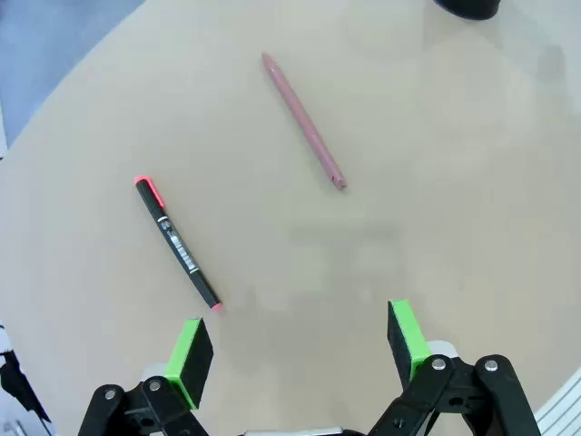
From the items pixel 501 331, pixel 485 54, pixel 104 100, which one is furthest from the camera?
pixel 104 100

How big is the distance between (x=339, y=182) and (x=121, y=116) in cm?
23.2

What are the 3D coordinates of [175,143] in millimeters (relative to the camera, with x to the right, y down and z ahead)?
(-106, -74, 282)

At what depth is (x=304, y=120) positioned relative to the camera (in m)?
0.261

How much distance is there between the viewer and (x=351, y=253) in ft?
0.812

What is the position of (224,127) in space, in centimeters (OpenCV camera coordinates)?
(-5.8, -8.5, 27.5)

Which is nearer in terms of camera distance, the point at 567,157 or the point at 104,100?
the point at 567,157

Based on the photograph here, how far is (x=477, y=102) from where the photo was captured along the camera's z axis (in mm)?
241

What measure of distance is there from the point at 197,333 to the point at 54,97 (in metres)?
0.388

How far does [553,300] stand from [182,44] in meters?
0.430

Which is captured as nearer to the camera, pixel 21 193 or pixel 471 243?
pixel 471 243

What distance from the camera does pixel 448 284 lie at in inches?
9.15

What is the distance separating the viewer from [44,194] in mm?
309

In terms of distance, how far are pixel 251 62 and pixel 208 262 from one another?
0.185 meters

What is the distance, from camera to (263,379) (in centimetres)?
24.8

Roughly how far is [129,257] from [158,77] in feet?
0.596

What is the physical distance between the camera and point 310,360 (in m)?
0.244

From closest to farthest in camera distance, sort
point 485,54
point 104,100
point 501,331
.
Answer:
point 501,331 → point 485,54 → point 104,100

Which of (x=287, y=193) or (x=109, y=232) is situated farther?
(x=109, y=232)

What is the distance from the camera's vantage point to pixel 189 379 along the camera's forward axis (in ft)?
0.376

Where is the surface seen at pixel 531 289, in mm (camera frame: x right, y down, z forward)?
(199, 53, 219)

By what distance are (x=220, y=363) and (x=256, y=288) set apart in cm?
7.3

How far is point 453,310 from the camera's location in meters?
0.230
